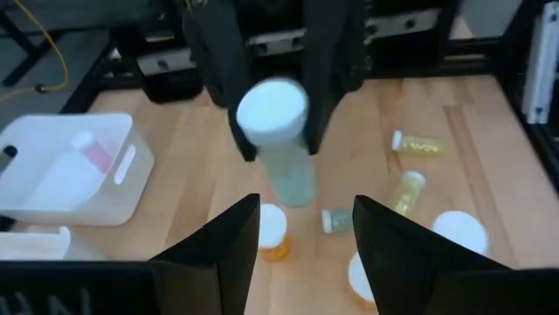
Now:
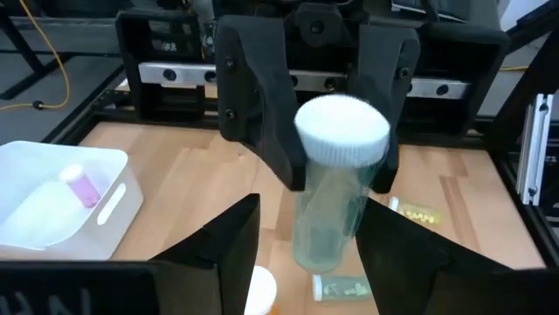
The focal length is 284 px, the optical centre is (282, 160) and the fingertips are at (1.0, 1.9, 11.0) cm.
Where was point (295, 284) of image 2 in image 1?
[306, 220]
